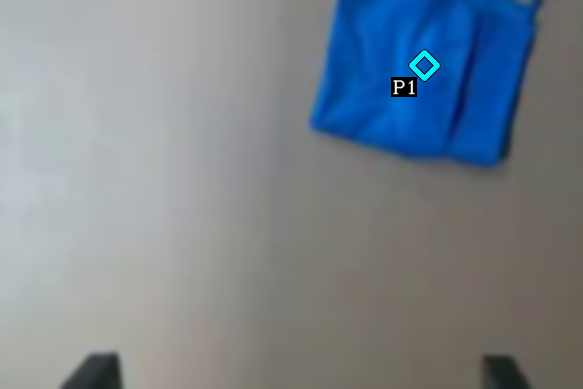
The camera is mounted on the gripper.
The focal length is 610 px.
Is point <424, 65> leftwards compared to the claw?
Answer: no
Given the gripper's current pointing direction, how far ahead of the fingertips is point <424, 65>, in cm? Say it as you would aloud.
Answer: thirty-eight centimetres
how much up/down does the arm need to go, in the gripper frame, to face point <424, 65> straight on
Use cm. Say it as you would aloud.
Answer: up: eight centimetres
